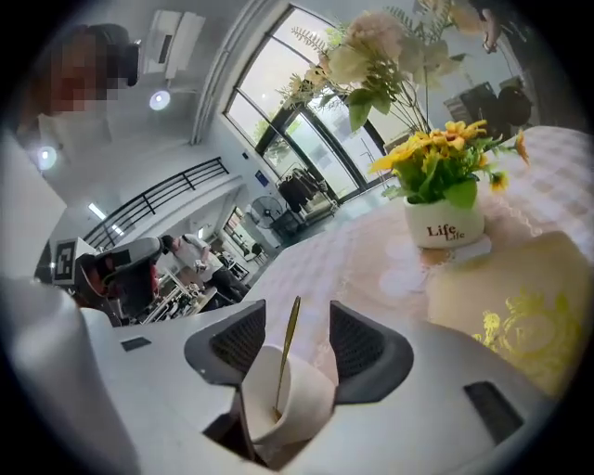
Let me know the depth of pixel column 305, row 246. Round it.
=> 0.6 metres
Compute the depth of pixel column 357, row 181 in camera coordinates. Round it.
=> 2.8 metres
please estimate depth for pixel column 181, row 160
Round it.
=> 3.2 metres
